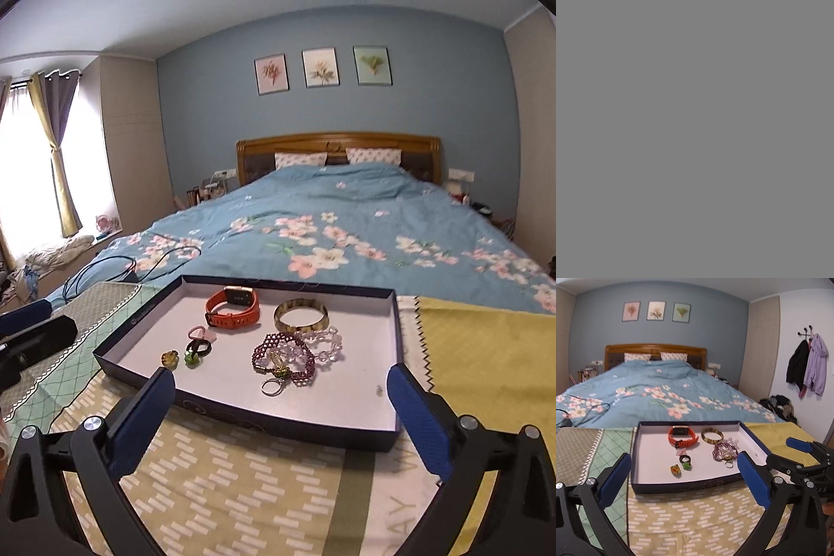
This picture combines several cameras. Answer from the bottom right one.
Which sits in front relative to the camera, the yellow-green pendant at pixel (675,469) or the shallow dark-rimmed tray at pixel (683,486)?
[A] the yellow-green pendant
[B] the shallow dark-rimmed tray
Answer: [B]
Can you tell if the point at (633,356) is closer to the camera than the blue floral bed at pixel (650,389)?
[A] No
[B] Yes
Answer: [A]
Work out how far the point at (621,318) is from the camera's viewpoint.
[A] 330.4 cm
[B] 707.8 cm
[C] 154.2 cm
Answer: [C]
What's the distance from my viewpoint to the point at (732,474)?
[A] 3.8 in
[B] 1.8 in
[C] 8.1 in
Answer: [C]
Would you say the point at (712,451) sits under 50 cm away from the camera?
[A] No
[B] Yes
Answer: [B]
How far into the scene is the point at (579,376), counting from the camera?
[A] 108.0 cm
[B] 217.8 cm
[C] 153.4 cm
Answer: [C]
